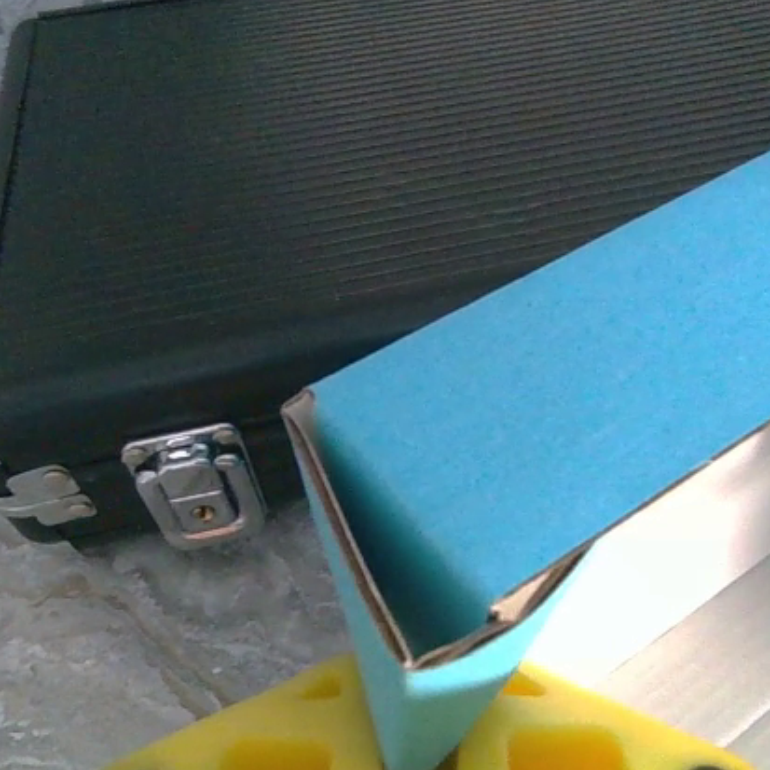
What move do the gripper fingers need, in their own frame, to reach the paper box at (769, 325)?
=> Right 34 millimetres, then up 49 millimetres, then back 0 millimetres
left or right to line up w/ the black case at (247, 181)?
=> Left
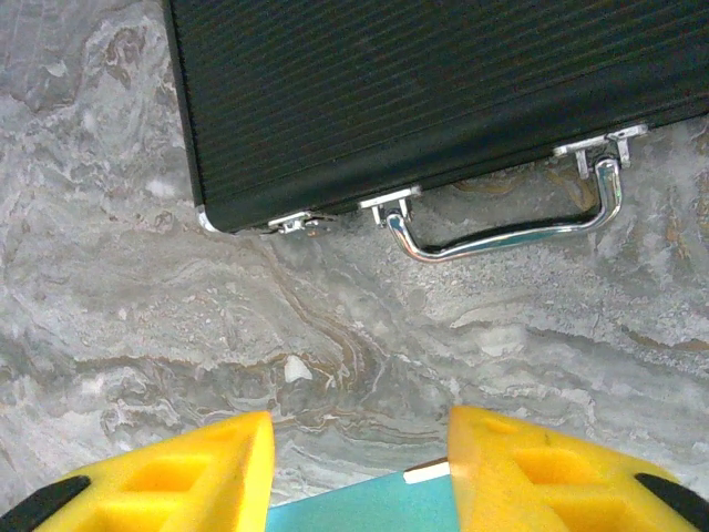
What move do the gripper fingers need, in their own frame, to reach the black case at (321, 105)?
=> Left 16 millimetres, then up 54 millimetres, then forward 136 millimetres
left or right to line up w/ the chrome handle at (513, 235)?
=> Right
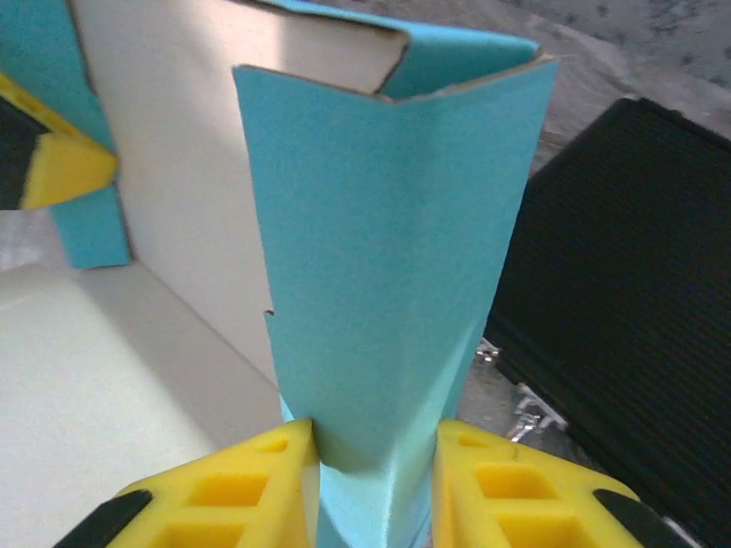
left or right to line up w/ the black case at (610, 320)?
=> Right
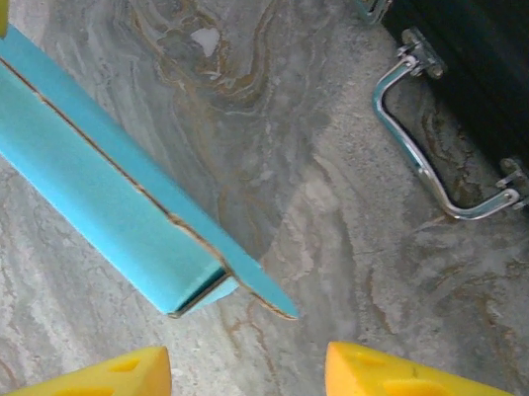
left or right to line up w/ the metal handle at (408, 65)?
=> Right
